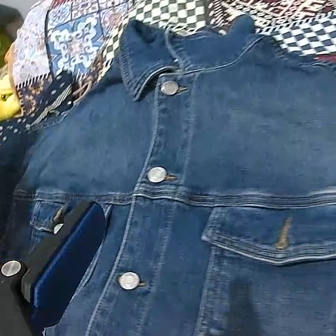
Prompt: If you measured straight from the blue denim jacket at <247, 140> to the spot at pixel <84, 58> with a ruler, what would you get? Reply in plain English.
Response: Estimated: 457 mm.

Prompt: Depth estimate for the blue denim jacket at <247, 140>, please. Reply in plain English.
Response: 260 mm.

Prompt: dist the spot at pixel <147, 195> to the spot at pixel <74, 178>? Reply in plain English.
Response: Straight line: 108 mm.

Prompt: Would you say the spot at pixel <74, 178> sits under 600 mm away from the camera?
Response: Yes.

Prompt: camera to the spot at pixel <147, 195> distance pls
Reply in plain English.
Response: Somewhere near 277 mm.

